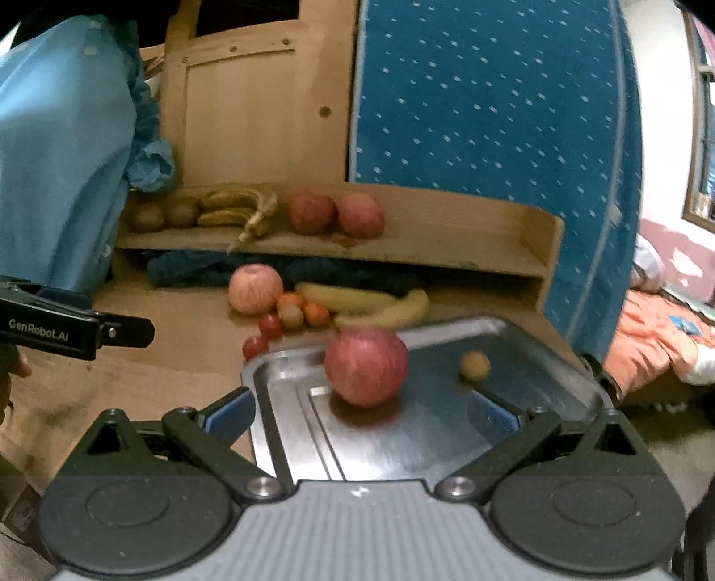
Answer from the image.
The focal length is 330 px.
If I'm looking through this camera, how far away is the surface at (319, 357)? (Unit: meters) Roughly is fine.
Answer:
Looks like 0.31 m.
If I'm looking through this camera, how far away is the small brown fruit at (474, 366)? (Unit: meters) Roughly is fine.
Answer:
Looks like 0.29 m.
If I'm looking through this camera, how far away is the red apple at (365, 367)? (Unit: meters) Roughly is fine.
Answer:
Looks like 0.24 m.
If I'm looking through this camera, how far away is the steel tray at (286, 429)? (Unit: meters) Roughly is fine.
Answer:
Looks like 0.23 m.
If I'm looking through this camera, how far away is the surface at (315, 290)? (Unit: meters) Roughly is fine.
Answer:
Looks like 0.39 m.
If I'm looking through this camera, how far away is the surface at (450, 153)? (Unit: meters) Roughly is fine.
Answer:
Looks like 0.45 m.
